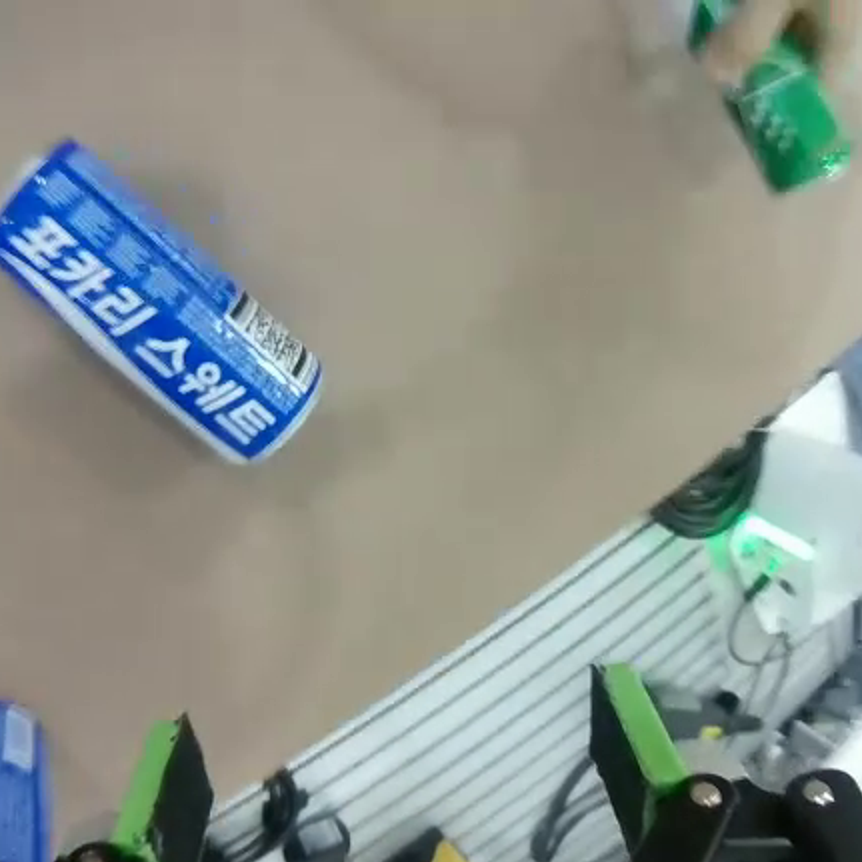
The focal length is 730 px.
I'm curious how wide the blue can at (75,235) is. Report lengths in cm.
=> around 5.1 centimetres
Guess how far the blue can at (75,235) is from the lens. Report lengths in cm.
=> around 21.2 centimetres
